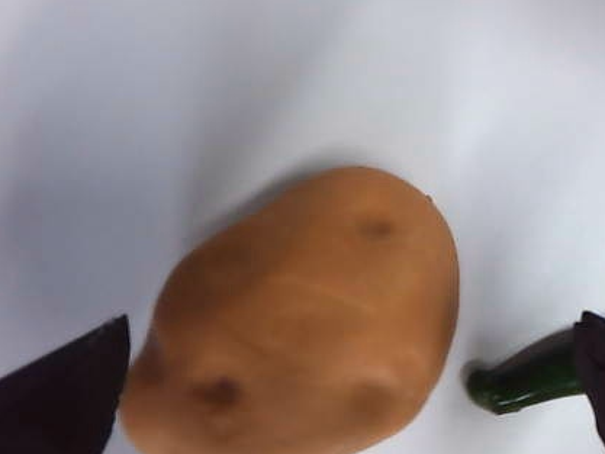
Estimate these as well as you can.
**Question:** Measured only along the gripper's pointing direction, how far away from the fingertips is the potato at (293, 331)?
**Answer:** About 9 millimeters.

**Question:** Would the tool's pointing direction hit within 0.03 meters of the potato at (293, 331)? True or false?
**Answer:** True.

